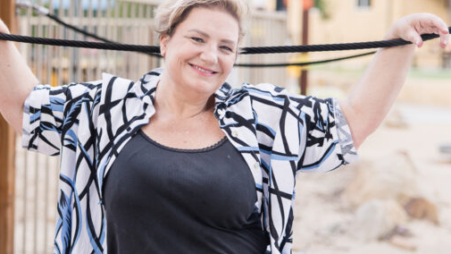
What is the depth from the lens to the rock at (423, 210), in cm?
744.9
